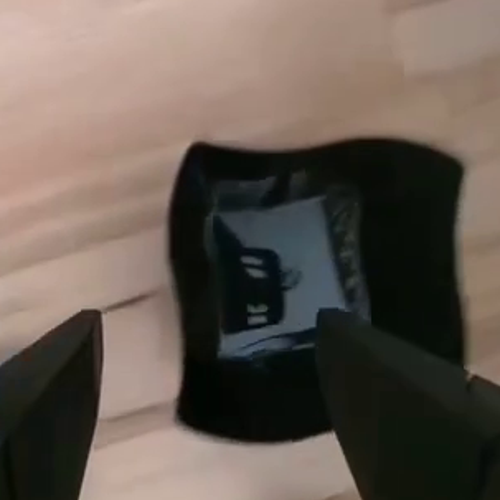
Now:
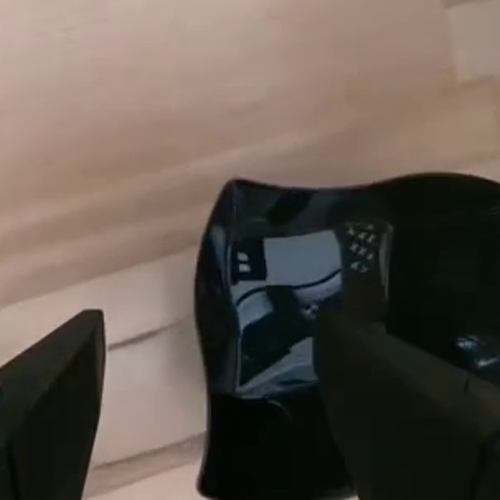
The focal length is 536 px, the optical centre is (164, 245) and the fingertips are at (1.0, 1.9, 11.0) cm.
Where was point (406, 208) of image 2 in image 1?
[355, 173]
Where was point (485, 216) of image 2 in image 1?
[425, 179]
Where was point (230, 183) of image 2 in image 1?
[192, 148]
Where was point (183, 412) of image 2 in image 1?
[162, 368]
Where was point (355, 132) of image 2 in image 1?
[318, 118]
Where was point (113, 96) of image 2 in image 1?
[109, 91]
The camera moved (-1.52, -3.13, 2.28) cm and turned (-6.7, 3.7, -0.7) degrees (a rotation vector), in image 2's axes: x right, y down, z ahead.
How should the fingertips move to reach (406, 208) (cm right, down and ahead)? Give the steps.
Match in image 1: (355, 173)
Lens distortion: small
Without the rotation = (355, 173) rotated by (6.7, -3.7, 0.7) degrees = (322, 112)
Shift in y = 112 - 208 = -96 px
Pixels from centre = 112 - 245 = -133 px
Depth = (focal length * move down - pixels from centre * move ahead) / shift = (536 * (-3.13) - (-133) * 2.28) / (-96) = (-1677.68 - (-303.24)) / (-96) = -1374.44 / (-96) = 14.3 cm
Right of the camera = (x - centre x) * depth / focal length = (406 - 164) * 14.3 / 536 = 6.5 cm
Down from the camera = (y - centre y) * depth / focal length = (208 - 245) * 14.3 / 536 = -1.0 cm
From the fingertips = (right, down, depth) - fingertips = (6.5, -1.0, 14.3) - (1.0, 1.9, 11.0) = (5.5, -2.9, 3.3) cm
Between the fingers? no
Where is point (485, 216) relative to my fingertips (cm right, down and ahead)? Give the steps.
Match in image 1: (425, 179)
Lens distortion: small
Without the rotation = (425, 179) rotated by (6.7, -3.7, 0.7) degrees = (389, 120)
Shift in x = 389 - 485 = -96 px
Pixels from centre = 389 - 164 = 225 px
Depth = (focal length * move right - pixels from centre * move ahead) / shift = (536 * (-1.52) - 225 * 2.28) / (-96) = (-814.72 - 513) / (-96) = -1327.72 / (-96) = 13.8 cm
Right of the camera = (x - centre x) * depth / focal length = (485 - 164) * 13.8 / 536 = 8.3 cm
Down from the camera = (y - centre y) * depth / focal length = (216 - 245) * 13.8 / 536 = -0.7 cm
From the fingertips = (right, down, depth) - fingertips = (8.3, -0.7, 13.8) - (1.0, 1.9, 11.0) = (7.3, -2.6, 2.8) cm
Between the fingers? no
